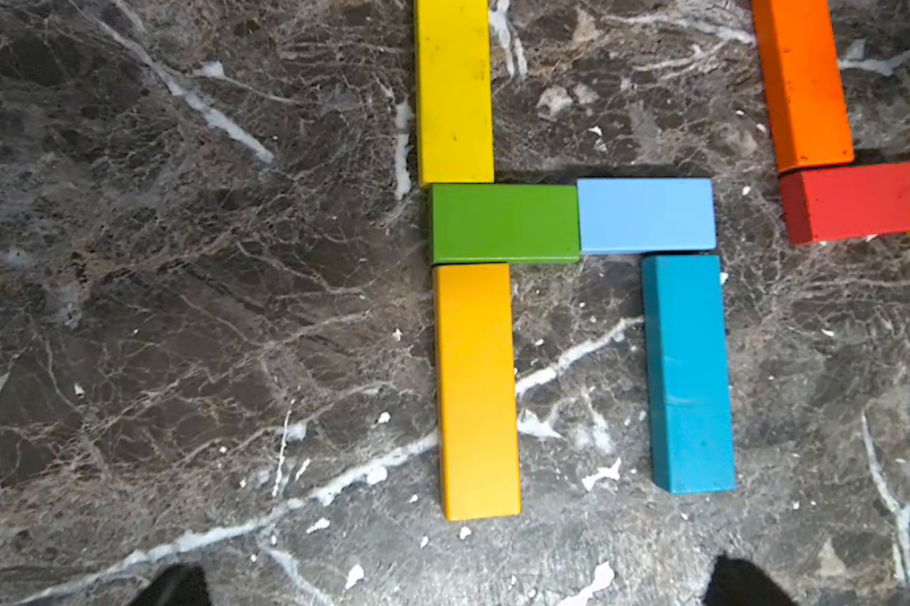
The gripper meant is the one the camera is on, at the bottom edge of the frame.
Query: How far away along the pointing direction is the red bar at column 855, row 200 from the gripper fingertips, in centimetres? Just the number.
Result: 18.5
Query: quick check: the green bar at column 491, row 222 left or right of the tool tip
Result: right
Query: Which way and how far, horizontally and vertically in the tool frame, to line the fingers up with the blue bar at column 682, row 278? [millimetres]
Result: 97 to the right / 37 down
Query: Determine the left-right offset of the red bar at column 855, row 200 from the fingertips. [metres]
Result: 0.180 to the right
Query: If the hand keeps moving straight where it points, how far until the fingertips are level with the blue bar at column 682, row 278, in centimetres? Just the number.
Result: 15.6
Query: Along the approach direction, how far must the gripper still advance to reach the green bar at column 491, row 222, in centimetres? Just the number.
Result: 15.7
